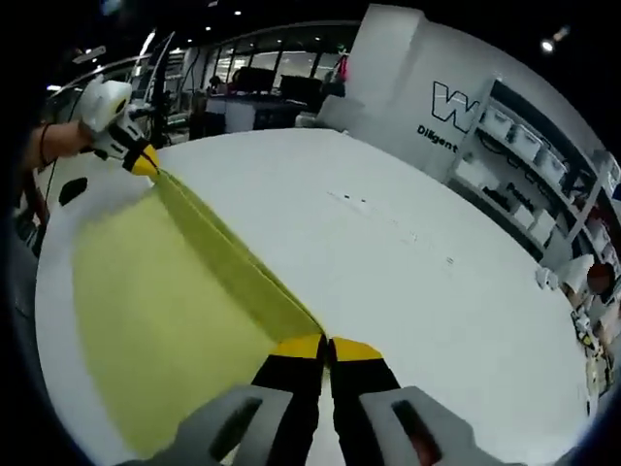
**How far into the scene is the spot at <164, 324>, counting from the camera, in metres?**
It's about 0.121 m away.

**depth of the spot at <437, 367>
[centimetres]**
Maybe 16.4 cm.

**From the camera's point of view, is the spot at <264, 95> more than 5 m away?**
No

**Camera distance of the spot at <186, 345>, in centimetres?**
It's about 11.7 cm away.

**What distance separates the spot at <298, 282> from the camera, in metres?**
That's 0.211 m.

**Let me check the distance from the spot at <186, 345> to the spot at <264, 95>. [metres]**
2.938 m or so.

